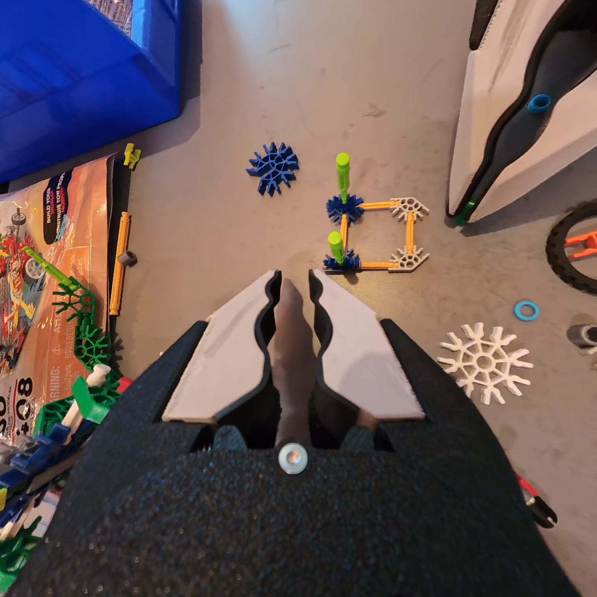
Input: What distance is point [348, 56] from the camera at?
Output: That's 17.8 centimeters.
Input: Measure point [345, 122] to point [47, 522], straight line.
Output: I get 27.3 centimeters.
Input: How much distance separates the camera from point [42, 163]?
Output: 25.2 centimeters or so.
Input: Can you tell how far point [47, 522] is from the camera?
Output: Roughly 11.6 centimeters from the viewpoint.
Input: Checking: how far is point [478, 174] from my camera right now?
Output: Roughly 11.2 centimeters from the viewpoint.
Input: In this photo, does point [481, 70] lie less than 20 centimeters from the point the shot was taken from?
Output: Yes.
